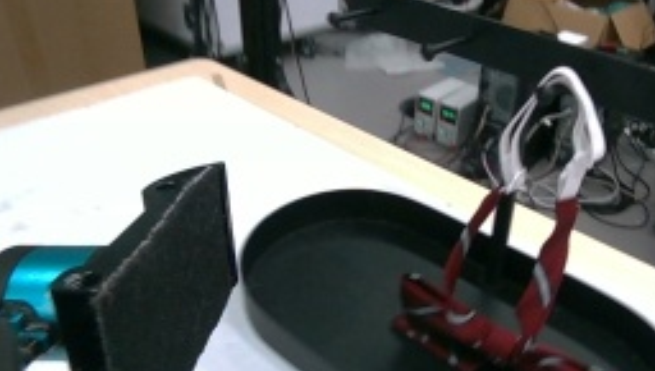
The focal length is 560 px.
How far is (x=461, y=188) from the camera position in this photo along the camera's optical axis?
0.529 metres

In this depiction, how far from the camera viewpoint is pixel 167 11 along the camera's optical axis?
2353 millimetres

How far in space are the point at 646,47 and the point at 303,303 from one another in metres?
2.559

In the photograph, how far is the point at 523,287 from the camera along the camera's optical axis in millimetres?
381

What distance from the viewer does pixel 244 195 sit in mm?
493

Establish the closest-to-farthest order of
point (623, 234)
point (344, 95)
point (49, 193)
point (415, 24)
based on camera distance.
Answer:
point (415, 24), point (49, 193), point (623, 234), point (344, 95)

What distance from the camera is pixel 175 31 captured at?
92.65 inches

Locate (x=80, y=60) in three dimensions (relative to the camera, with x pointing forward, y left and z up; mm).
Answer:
(1925, 803, 414)

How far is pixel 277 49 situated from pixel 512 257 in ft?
4.098

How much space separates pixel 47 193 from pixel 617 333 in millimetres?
457

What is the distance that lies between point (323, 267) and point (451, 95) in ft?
4.882

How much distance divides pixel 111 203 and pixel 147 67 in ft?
6.303

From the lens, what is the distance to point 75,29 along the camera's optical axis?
6.151 ft

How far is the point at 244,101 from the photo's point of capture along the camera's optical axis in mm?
651

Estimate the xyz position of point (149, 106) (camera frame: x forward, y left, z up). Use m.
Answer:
(0.643, 0.194, 0.088)

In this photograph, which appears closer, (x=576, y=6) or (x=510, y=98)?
(x=510, y=98)

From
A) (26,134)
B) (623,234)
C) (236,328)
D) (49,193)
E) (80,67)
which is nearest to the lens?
(236,328)

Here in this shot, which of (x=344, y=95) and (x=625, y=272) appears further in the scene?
(x=344, y=95)

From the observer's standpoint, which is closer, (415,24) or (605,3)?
(415,24)

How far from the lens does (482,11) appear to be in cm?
306.9

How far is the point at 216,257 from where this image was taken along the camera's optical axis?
0.098 m

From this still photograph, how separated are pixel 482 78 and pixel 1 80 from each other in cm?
146.5

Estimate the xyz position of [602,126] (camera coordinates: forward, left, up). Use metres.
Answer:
(1.632, -0.853, 0.182)
